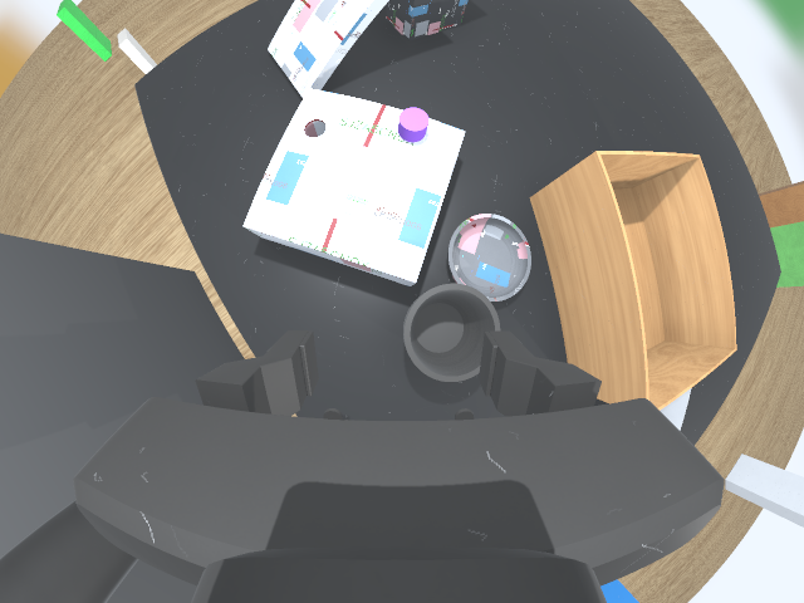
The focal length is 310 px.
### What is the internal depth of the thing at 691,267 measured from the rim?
roughly 108 mm

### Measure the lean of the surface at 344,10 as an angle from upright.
roughly 42°

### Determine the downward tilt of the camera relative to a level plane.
roughly 86°

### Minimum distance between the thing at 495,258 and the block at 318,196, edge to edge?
roughly 18 mm

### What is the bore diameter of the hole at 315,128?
roughly 19 mm

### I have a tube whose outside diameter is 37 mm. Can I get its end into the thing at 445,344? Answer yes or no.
yes

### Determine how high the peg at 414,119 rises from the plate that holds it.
roughly 18 mm

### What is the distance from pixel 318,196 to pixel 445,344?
roughly 161 mm

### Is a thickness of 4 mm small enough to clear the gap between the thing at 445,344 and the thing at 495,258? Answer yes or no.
yes

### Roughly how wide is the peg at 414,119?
roughly 23 mm

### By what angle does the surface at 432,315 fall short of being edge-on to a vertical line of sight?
roughly 90°

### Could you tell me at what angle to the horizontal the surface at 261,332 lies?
roughly 0°

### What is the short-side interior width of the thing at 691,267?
roughly 153 mm

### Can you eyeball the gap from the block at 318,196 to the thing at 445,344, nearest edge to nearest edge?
roughly 9 mm

